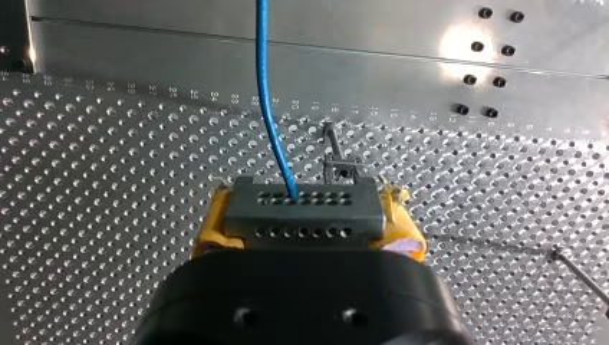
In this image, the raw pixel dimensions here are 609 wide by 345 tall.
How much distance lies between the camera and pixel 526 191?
0.47m

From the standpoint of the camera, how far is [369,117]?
0.44 metres

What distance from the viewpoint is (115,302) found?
51.5cm

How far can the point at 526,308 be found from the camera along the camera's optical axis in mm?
530

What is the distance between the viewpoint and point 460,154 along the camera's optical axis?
1.488ft

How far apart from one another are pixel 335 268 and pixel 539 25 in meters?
0.42

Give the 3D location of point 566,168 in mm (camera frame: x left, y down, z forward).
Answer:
(-282, -9, 462)

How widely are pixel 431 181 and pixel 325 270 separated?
40.4 centimetres

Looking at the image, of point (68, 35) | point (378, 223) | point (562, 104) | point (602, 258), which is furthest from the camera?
point (602, 258)

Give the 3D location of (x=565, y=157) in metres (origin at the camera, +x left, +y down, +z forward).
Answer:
(-0.277, -0.021, 0.457)

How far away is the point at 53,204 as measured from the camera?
46.7 centimetres

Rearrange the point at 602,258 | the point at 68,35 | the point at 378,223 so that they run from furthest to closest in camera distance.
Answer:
the point at 602,258 → the point at 68,35 → the point at 378,223

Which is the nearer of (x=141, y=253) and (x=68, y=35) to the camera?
(x=68, y=35)

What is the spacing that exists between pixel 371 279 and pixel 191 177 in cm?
39.8

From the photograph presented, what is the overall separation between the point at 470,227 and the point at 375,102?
0.18 meters

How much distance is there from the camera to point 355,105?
43.2cm

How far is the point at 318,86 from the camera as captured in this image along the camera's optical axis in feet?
1.39

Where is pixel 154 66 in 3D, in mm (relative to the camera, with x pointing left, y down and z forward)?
(142, -105, 412)

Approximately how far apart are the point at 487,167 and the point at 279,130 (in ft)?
0.74

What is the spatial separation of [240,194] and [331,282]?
0.164ft

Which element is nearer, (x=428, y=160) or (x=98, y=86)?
(x=98, y=86)

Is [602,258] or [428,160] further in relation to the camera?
[602,258]

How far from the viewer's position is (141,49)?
0.41m
